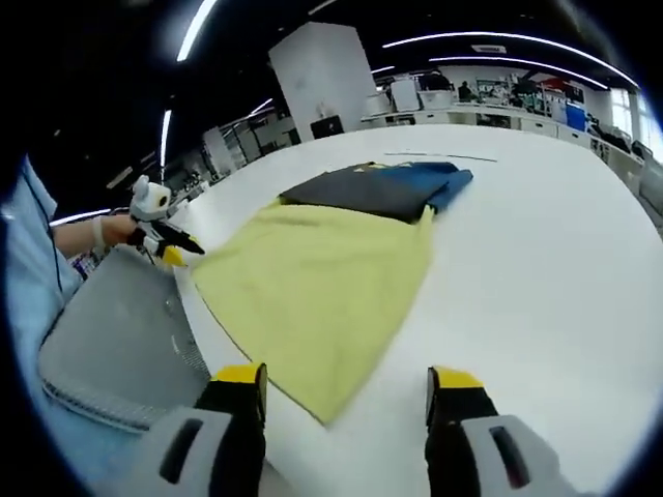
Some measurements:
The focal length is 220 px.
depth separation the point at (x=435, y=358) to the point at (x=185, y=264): 260 millimeters
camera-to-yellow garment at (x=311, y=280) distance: 214 millimeters
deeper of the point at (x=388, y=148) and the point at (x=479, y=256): the point at (x=388, y=148)
